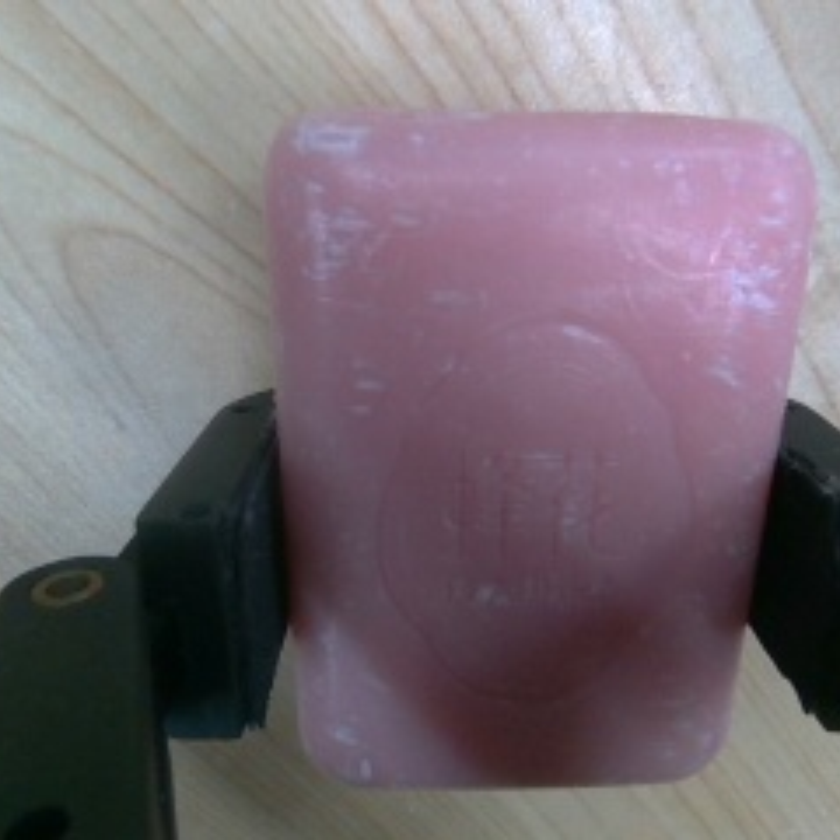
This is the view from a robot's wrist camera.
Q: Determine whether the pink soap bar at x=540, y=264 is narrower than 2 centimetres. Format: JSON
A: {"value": false}
